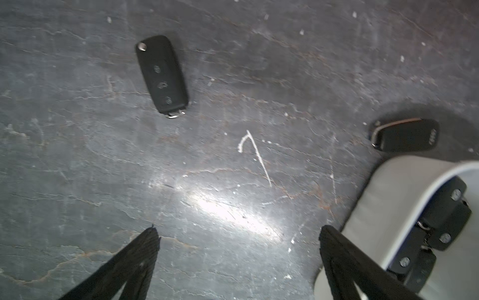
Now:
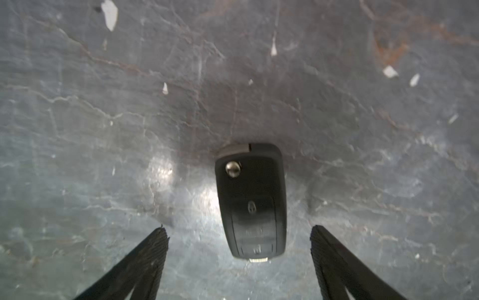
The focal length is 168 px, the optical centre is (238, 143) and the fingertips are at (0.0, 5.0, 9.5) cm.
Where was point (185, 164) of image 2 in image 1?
[125, 62]
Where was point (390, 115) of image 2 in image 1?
[230, 19]
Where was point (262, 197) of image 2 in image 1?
[163, 64]
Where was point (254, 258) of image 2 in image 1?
[170, 110]
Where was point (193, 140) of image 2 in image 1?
[127, 47]
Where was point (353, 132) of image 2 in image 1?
[214, 31]
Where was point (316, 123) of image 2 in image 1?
[191, 28]
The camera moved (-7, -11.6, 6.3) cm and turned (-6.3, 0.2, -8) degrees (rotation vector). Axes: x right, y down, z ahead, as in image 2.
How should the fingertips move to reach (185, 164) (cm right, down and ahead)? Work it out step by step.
Same point in image 1: (125, 62)
Lens distortion: small, but non-square pixels can throw off triangulation
Estimated depth: about 9.1 cm
Right of the camera = (x - centre x) * depth / focal length = (185 - 238) * 9.1 / 168 = -2.9 cm
Down from the camera = (y - centre y) * depth / focal length = (164 - 143) * 9.1 / 168 = 1.1 cm
Offset = (right, down, depth) - fingertips = (-2.9, 1.1, 9.1) - (0.0, 5.0, 9.5) = (-2.9, -3.9, -0.4) cm
If I closed now, would that point be between the fingertips? no
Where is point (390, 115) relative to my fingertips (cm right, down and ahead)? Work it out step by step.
Same point in image 1: (230, 19)
Lens distortion: small
With the camera's turn undone = (230, 19) rotated by (6.3, -0.2, 8) degrees = (249, -12)
Disparity in x = 249 - 390 = -141 px
Pixels from centre = 249 - 238 = 11 px
Depth = (focal length * move right - pixels from centre * move ahead) / disparity = (168 * (-7) - 11 * 6.3) / (-141) = (-1176 - 69.3) / (-141) = -1245.3 / (-141) = 8.8 cm
Right of the camera = (x - centre x) * depth / focal length = (390 - 238) * 8.8 / 168 = 8.0 cm
Down from the camera = (y - centre y) * depth / focal length = (115 - 143) * 8.8 / 168 = -1.5 cm
Offset = (right, down, depth) - fingertips = (8.0, -1.5, 8.8) - (0.0, 5.0, 9.5) = (8.0, -6.5, -0.7) cm
If I closed now, would that point be between the fingertips? no
